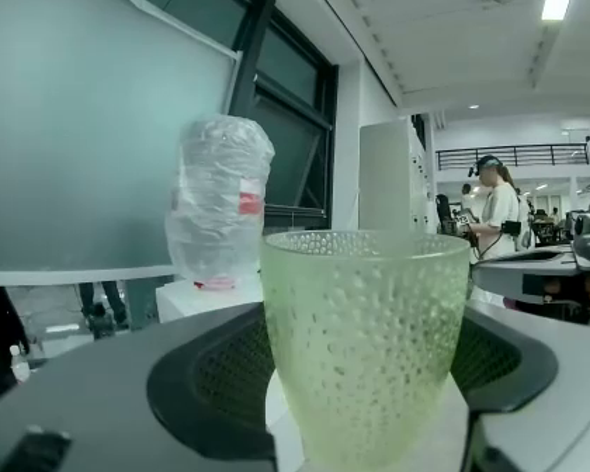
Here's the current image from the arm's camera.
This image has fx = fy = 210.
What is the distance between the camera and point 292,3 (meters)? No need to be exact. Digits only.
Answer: 1.05
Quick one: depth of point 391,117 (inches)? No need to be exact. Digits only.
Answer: 88
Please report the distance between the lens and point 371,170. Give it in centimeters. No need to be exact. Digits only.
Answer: 152
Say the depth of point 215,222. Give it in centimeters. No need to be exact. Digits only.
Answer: 53
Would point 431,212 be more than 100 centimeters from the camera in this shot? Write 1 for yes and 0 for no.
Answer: 1
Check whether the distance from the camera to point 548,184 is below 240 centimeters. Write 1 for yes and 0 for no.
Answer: 0
